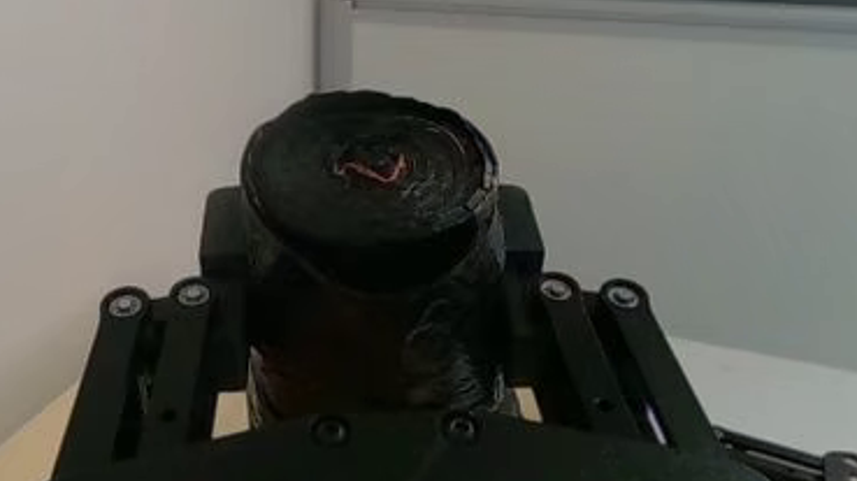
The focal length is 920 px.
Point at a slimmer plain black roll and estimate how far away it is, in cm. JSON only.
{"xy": [370, 187], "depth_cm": 15.6}
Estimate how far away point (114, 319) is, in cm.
15.3
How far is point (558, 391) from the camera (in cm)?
14.5
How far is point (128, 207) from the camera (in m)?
0.624
